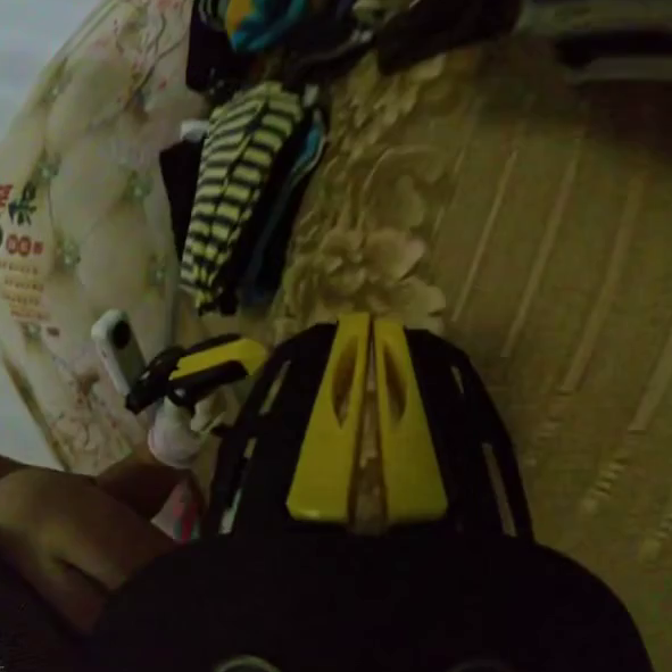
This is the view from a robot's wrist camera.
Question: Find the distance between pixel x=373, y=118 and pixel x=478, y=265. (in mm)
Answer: around 367 mm

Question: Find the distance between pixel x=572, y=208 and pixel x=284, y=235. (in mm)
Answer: around 558 mm

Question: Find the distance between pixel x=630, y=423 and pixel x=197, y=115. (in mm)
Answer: around 1571 mm

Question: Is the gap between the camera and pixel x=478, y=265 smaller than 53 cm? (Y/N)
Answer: Y

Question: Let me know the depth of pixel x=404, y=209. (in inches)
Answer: around 16.7 in

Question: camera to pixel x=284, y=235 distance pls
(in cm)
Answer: around 67.4 cm

